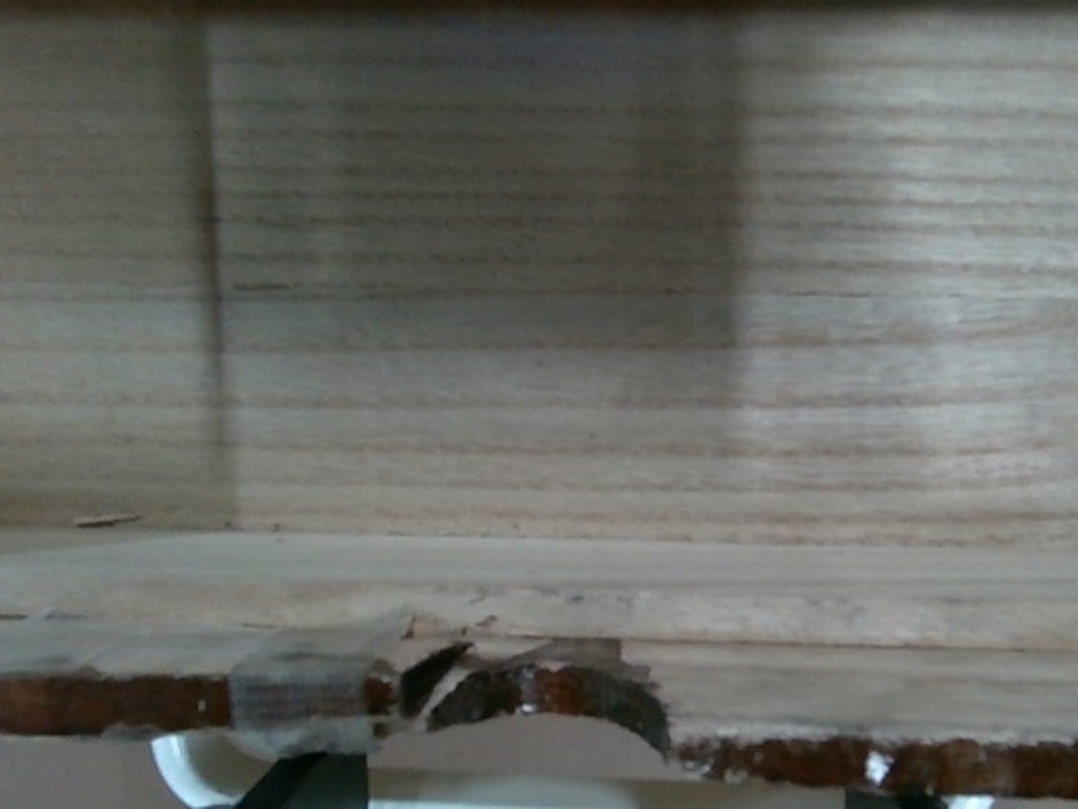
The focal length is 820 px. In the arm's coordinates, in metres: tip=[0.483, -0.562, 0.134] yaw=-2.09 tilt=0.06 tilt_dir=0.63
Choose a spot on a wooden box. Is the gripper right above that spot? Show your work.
Wooden box: pixel (823, 383)
Going straight down, the gripper lands at: (621, 700)
Offset right in the picture ≈ 0.048 m
Offset up in the picture ≈ 0.073 m
Picture right, in the arm's axes = (cos(yaw), sin(yaw)) = (cos(-2.09), sin(-2.09)) = (-0.496, -0.868)
Picture up, in the arm's axes = (-sin(yaw), cos(yaw)) = (0.868, -0.496)
Move = offset right · picture right + offset up · picture up = 0.048 · (-0.496, -0.868) + 0.073 · (0.868, -0.496) = (0.040, -0.078) m
Goal = tip + move = (0.483, -0.562) + (0.040, -0.078) = (0.523, -0.640) m
Distance to move = √(0.040² + (-0.078)²) = 0.088 m
Lined up (within 0.02 m)? 0.088 ≥ 0.02, so no
